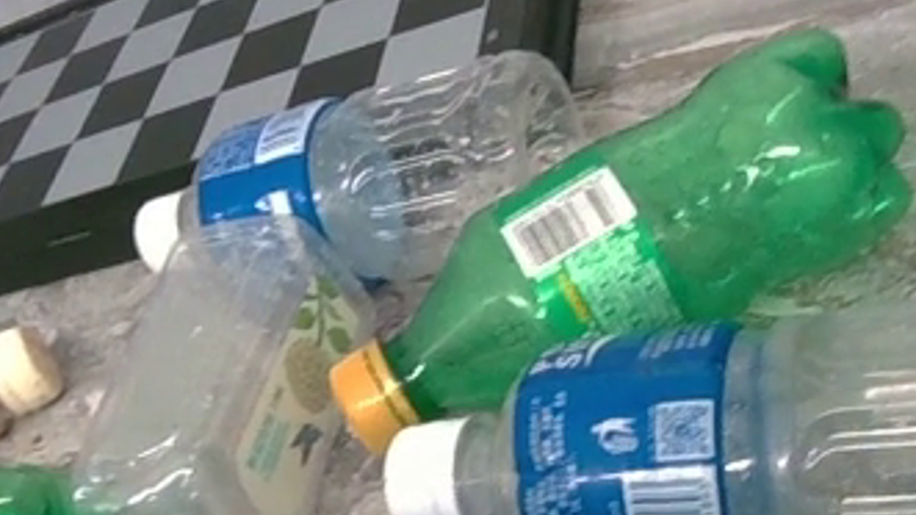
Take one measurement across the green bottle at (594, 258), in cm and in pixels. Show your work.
Real size: about 14.5 cm
Edges: (386, 363), (896, 108)
Size in the image = sqrt((896 - 386)^2 + (363 - 108)^2) = 570 px
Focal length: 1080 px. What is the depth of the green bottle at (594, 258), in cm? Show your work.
Depth = focal length * real size / size in the image = 1080 * 14.5 / 570 = 27.5 cm
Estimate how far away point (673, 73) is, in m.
0.385
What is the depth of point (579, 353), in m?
0.240
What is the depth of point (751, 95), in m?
0.269
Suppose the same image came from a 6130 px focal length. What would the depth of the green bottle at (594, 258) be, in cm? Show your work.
Depth = focal length * real size / size in the image = 6130 * 14.5 / 570 = 155.9 cm
